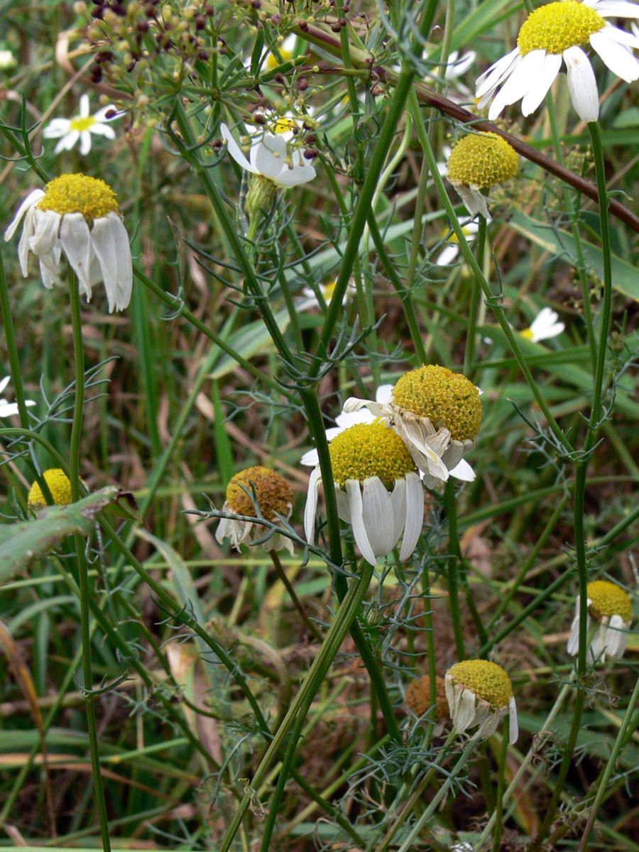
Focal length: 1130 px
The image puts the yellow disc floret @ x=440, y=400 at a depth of 16 cm.
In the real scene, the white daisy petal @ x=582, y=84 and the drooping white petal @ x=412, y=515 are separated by 7 cm, point to point.
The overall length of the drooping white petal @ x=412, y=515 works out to 1 cm.
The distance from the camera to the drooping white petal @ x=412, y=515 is 16 cm.
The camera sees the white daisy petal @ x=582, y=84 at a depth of 16 cm.
